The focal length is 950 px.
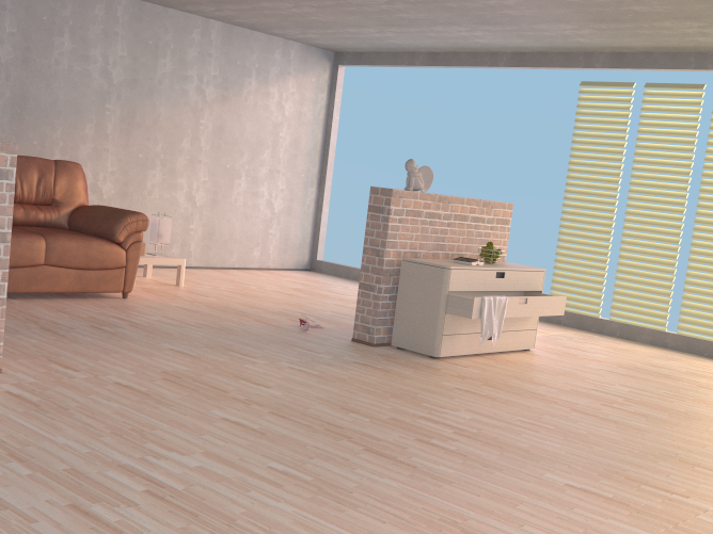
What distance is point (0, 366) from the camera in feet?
14.6

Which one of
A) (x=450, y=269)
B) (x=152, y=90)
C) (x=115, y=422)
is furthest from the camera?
(x=152, y=90)

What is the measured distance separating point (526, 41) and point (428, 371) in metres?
3.85

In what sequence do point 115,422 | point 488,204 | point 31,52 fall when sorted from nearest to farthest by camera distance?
point 115,422
point 488,204
point 31,52

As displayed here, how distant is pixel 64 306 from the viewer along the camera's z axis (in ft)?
21.3

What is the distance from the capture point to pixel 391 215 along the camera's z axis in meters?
6.24

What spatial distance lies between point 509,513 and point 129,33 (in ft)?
22.4

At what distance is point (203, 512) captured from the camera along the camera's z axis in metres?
2.95

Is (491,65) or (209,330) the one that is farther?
(491,65)

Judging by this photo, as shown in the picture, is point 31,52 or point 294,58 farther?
point 294,58

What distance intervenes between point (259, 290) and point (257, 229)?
178 cm

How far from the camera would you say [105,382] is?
4.49 m

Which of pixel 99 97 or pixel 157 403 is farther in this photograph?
pixel 99 97

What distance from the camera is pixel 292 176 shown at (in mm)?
10492

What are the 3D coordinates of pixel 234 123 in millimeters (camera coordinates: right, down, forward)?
(-1246, -1471, 9804)

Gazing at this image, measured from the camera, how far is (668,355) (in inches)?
296

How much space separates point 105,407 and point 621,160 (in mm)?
5622

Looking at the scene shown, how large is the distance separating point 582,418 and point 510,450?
933mm

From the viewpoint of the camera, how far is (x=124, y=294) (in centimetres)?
713

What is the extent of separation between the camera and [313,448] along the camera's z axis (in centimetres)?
378

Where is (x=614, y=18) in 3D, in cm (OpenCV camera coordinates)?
(187, -180, 686)

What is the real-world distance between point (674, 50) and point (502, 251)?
8.38ft

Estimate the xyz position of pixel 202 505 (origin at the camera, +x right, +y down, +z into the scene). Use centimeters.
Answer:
(-49, 76, 300)
